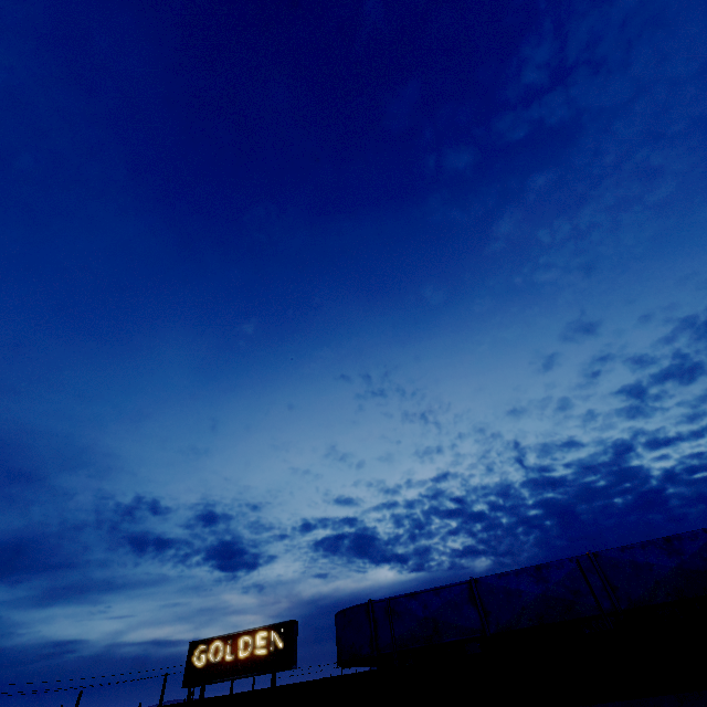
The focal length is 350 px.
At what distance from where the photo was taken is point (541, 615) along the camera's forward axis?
2.83 meters

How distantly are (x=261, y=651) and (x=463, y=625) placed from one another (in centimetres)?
1602

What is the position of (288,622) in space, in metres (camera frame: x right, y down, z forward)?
(-2.72, 11.32, 14.88)

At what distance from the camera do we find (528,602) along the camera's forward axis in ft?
9.56

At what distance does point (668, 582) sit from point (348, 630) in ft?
8.81

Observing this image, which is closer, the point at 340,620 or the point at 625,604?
the point at 625,604

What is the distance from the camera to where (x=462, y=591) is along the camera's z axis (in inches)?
124

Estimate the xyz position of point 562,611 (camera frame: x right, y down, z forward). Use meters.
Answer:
(1.66, 2.04, 2.80)

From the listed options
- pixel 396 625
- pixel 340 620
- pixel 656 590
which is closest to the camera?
pixel 656 590

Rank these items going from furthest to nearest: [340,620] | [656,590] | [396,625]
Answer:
[340,620]
[396,625]
[656,590]

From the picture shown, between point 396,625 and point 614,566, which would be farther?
point 396,625

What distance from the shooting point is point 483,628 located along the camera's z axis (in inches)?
115

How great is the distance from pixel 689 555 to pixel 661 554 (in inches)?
6.9

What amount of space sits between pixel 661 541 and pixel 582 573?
65 cm

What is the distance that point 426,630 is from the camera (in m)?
3.08

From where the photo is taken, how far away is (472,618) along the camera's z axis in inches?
118

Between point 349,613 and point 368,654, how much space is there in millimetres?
371

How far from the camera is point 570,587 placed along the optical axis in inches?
113

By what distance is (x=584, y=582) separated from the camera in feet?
9.34

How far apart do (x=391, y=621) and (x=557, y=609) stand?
1391 mm

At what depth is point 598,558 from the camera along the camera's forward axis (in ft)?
9.52

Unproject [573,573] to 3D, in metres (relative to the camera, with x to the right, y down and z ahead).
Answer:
(1.81, 1.81, 2.91)

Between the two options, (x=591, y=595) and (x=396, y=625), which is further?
(x=396, y=625)
